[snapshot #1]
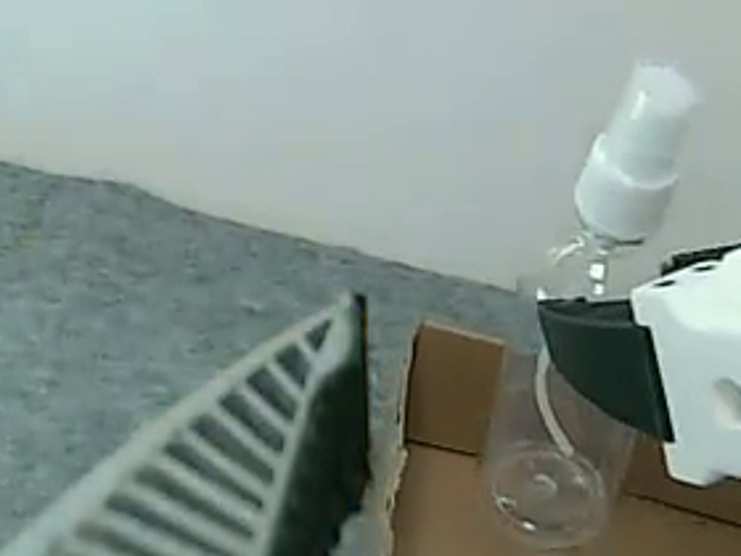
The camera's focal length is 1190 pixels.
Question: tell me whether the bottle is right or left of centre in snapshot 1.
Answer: right

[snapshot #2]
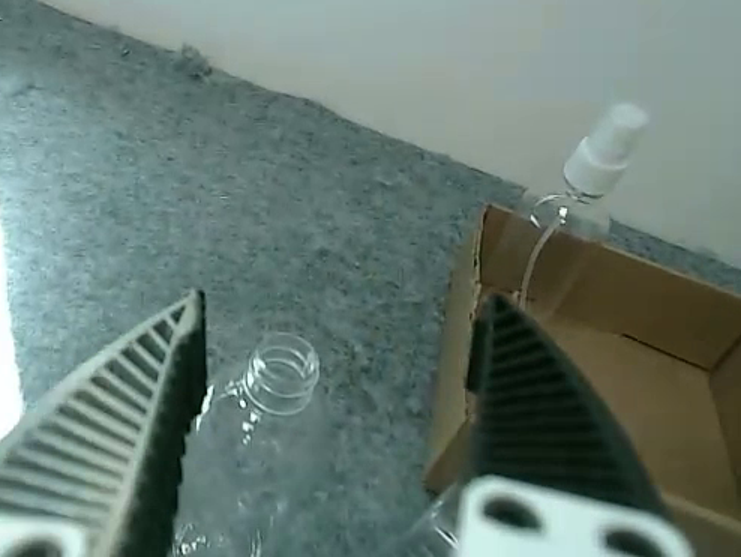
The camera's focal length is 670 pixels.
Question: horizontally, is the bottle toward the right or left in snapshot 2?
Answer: right

